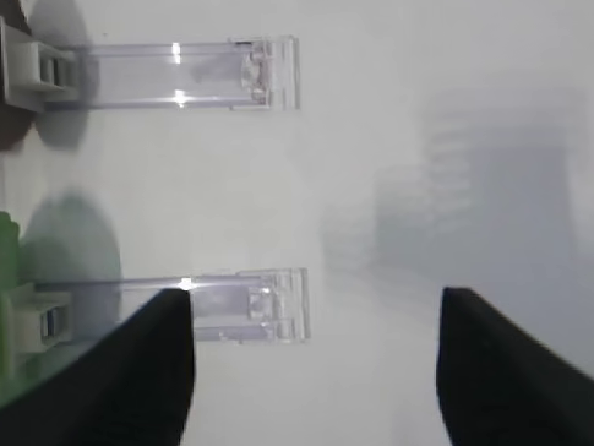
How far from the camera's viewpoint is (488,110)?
316mm

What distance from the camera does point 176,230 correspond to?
33.2cm

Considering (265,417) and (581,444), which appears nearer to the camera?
(581,444)

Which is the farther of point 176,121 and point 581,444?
point 176,121

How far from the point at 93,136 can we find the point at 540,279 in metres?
0.255

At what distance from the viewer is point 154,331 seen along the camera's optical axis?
0.099 m

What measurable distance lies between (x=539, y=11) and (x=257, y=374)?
247 mm

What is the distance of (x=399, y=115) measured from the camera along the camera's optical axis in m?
0.319

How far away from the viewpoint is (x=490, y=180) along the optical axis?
318mm

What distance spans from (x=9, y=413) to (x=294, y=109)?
0.264 m

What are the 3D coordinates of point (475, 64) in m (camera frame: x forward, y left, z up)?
(0.315, -0.095, 0.085)

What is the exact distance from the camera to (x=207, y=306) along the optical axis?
13.10 inches

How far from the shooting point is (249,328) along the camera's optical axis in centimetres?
33.2

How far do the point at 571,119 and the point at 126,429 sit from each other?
11.60 inches

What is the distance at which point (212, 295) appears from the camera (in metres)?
0.332

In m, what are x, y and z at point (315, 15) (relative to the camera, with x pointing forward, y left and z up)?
(0.320, -0.010, 0.112)

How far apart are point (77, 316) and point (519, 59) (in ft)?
0.910

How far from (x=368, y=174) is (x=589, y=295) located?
0.135 meters

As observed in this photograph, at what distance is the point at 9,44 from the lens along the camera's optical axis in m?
0.285

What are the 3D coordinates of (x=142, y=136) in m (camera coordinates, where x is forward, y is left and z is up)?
(0.331, 0.085, 0.048)

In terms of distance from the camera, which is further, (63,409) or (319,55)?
(319,55)
